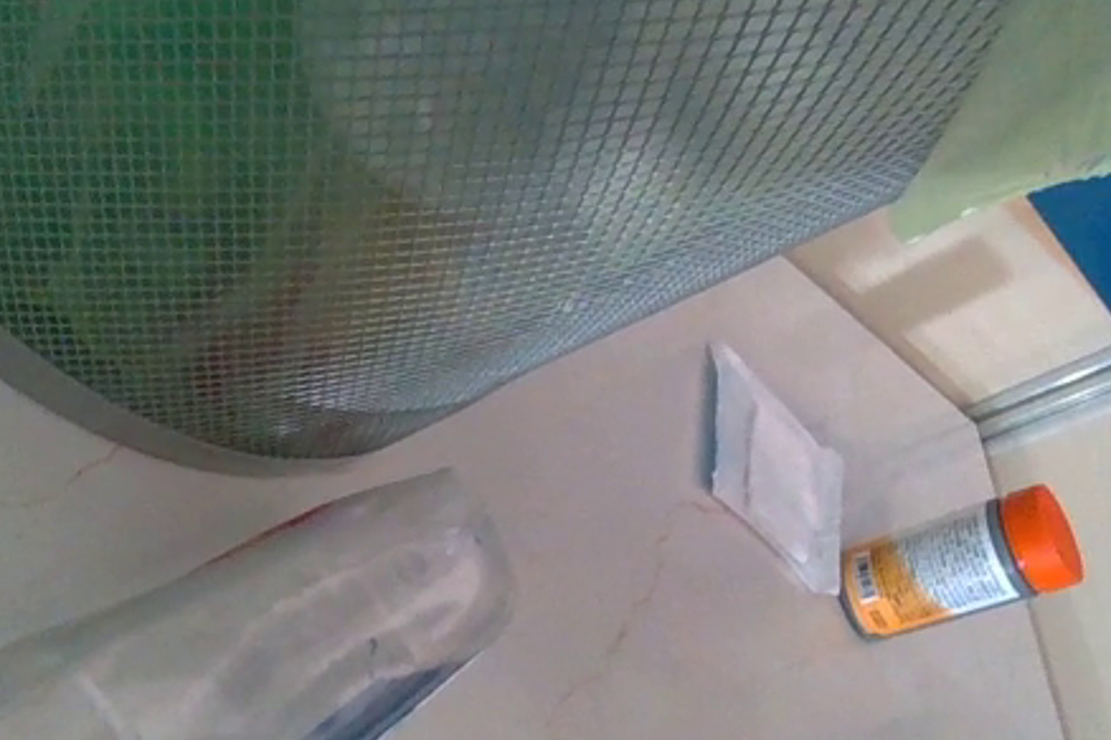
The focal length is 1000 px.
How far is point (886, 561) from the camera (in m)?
0.508
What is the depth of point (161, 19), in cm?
15.8
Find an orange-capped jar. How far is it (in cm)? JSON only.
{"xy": [1000, 551], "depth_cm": 47.0}
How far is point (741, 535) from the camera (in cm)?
46.7
